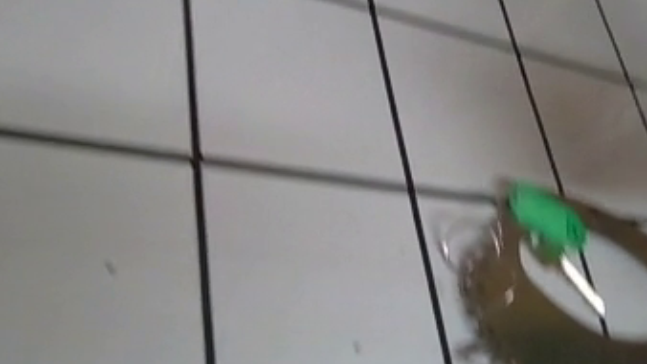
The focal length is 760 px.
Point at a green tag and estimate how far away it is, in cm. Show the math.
Position in the image: (540, 211)
Edges: (514, 184), (580, 250)
Apparent span = √((580 - 514)² + (250 - 184)²) = 93 px
Actual span ≈ 4.6 cm
Depth = focal length × actual span / apparent span = 760 × 4.6 / 93 = 37.6 cm
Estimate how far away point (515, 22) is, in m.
0.442
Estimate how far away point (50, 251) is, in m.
0.234
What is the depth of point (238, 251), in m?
0.270
